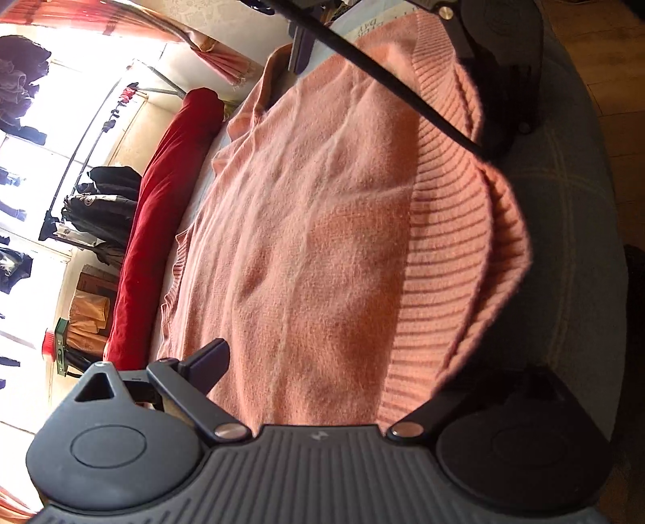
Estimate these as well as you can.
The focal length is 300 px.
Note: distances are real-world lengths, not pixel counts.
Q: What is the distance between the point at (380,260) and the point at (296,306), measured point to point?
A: It's about 6.7 centimetres.
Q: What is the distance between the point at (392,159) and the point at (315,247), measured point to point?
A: It's about 7.6 centimetres.
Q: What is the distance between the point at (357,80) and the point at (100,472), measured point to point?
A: It's about 31.0 centimetres.
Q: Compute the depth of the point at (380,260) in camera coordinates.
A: I'd say 15.4 centimetres.
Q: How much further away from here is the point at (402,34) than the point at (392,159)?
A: 3.3 centimetres more distance.
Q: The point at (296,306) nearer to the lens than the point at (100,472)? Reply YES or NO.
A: NO
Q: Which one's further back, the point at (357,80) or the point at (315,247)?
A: That would be the point at (357,80).
